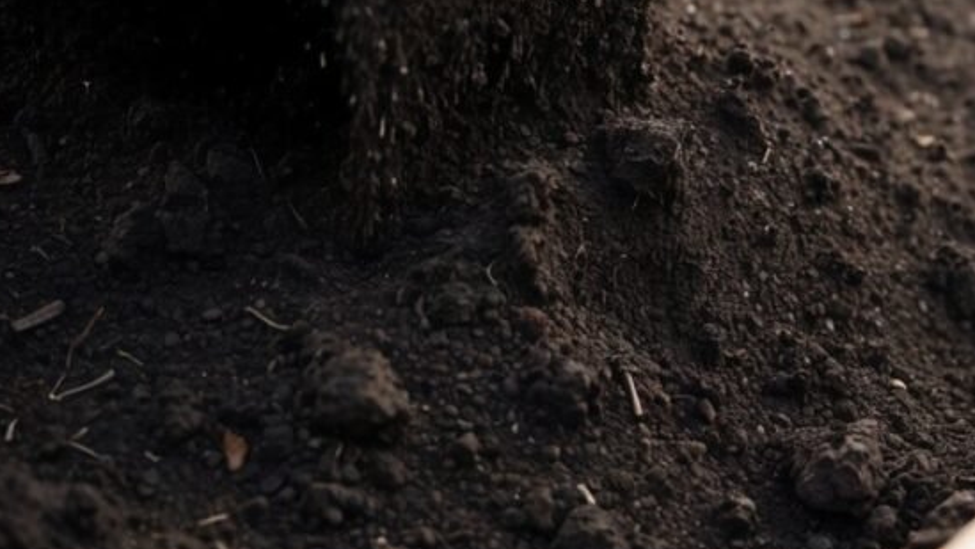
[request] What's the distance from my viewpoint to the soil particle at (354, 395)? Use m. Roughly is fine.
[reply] Close to 0.95 m.
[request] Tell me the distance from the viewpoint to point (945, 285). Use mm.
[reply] 1078 mm, roughly.
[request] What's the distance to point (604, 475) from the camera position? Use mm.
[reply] It's 974 mm away.
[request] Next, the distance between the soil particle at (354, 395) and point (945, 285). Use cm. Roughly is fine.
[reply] Just about 23 cm.
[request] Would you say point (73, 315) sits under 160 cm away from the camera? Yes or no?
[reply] yes
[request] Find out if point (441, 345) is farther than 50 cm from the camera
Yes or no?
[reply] yes
